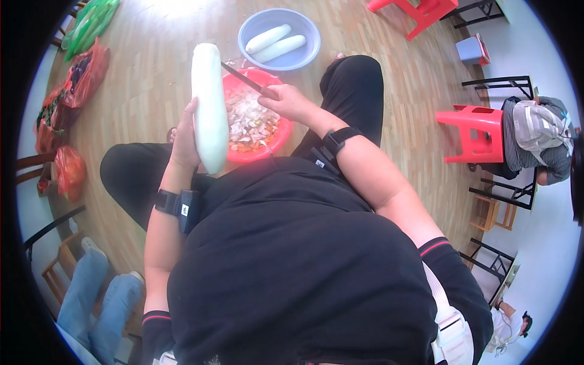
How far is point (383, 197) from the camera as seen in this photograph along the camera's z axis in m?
0.27

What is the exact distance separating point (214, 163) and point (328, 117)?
0.21 meters

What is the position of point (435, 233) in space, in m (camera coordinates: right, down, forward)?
(0.176, 0.071, 0.192)

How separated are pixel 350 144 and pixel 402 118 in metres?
0.77

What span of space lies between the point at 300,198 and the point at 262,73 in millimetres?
539

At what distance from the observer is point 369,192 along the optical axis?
0.941 ft

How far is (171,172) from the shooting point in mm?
252

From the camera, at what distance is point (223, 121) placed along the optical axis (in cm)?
28.3

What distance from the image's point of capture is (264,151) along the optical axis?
2.123 feet

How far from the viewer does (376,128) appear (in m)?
0.36

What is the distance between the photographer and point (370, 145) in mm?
285

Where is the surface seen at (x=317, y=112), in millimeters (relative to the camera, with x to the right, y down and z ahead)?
(27, -116, 309)

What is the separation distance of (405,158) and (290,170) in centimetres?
85.3

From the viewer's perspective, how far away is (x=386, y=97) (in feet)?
2.66

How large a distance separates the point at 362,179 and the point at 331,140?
0.263 ft

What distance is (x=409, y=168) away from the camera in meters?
0.92

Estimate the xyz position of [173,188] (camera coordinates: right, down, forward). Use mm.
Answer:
(-207, 15, 249)
